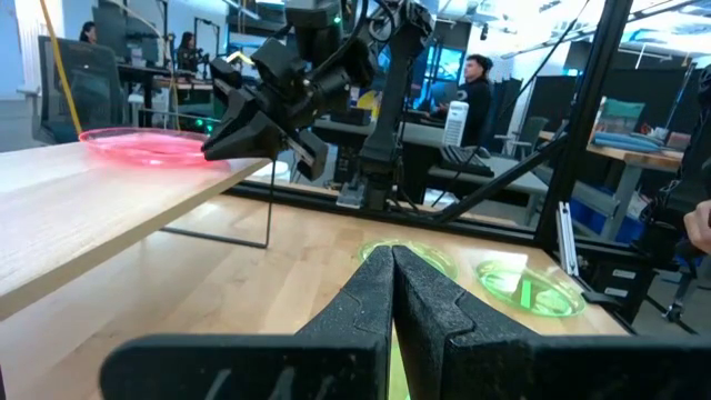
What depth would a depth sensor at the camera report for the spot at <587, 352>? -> 34 mm
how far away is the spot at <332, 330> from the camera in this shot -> 59 mm
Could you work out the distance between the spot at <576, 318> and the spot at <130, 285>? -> 573 mm
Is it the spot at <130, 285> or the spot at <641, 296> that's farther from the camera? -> the spot at <641, 296>
